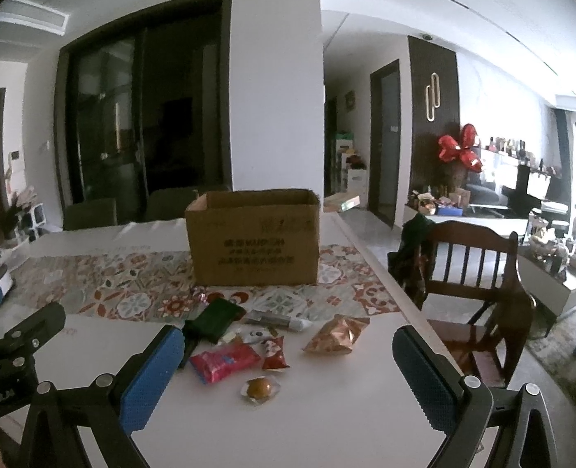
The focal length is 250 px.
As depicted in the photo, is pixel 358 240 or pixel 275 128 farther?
pixel 275 128

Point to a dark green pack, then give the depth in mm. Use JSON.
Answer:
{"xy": [214, 317], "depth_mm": 349}

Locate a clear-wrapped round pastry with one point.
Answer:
(259, 388)

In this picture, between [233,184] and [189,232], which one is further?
[233,184]

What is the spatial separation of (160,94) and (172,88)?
10.1 centimetres

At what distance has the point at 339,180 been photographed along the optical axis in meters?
3.905

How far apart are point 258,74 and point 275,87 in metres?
0.142

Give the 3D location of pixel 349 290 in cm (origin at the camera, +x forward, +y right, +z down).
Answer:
(44.1, 11.2, 10.1)

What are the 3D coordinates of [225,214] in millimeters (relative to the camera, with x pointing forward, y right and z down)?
(406, -102, -32)

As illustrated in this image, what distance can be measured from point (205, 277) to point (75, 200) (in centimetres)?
206.1

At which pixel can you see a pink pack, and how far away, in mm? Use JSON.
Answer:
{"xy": [225, 361], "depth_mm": 266}

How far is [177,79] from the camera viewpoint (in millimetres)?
1469

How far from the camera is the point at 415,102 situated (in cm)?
213.1

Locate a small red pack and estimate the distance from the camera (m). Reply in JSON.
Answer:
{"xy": [274, 352], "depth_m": 0.282}

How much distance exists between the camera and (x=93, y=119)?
1421mm

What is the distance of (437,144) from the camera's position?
2.281 meters

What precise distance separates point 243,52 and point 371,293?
159.7 centimetres

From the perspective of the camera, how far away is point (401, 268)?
0.653 meters

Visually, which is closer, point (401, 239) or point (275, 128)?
point (401, 239)

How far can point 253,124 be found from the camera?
4.853ft

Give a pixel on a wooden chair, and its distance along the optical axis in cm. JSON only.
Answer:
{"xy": [466, 290], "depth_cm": 58.8}

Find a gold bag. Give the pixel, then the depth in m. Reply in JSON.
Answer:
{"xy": [336, 333], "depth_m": 0.293}

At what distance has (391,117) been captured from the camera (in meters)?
2.800
